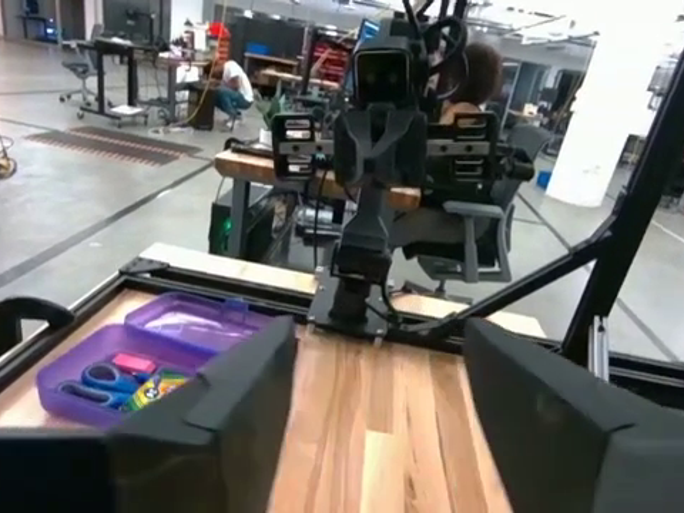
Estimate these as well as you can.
Q1. Judge whether the pink eraser @ (137, 361) lies more than 30 centimetres away from the camera. Reply YES or NO.
A1. YES.

Q2. Judge whether point (318, 361) lies more than 29 centimetres away from the camera. Reply YES or NO.
A2. YES.

Q3. Judge whether point (232, 161) lies more than 73 centimetres away from the camera. Reply YES or NO.
A3. YES.

Q4. Judge whether point (111, 215) lies more than 200 centimetres away from the camera. Reply YES or NO.
A4. YES.

Q5. Judge whether point (133, 386) lies more than 100 centimetres away from the camera. Reply YES or NO.
A5. NO.

Q6. Judge whether point (70, 366) lies more than 38 centimetres away from the camera. Reply YES or NO.
A6. YES.

Q7. I need to know which of point (136, 194) and point (636, 123) is farther from the camera. Tell me briefly.
A7. Between point (136, 194) and point (636, 123), the object deeper in the scene is point (636, 123).

Q8. How far is point (232, 161) located from the pink eraser @ (137, 361)? Roughly is fine. Tell me briefly.
A8. Straight-line distance, point (232, 161) to the pink eraser @ (137, 361): 129 centimetres.

